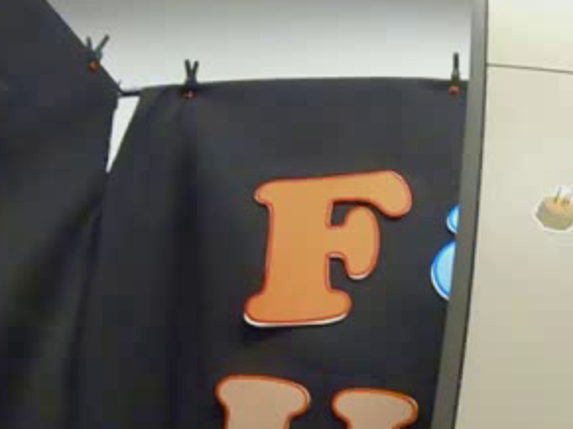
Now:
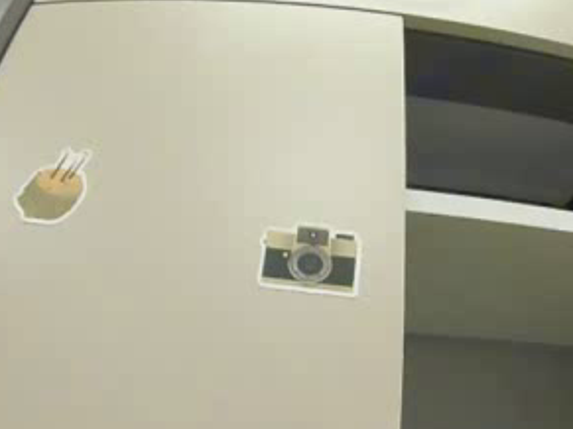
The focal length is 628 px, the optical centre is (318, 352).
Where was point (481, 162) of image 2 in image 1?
out of view
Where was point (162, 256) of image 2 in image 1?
out of view
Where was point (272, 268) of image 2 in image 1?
out of view
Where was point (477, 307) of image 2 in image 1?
out of view
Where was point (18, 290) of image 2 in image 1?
[549, 275]
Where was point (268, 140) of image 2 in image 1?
out of view
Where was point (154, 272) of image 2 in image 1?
out of view
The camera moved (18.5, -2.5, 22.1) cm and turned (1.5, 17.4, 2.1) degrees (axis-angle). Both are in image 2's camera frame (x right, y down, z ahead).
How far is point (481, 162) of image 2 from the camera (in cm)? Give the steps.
Match in image 1: out of view, so can't triangulate
Depth by eye ≈ 58.8 cm
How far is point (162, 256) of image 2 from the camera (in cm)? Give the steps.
Match in image 1: out of view, so can't triangulate
Depth by eye ≈ 30.7 cm
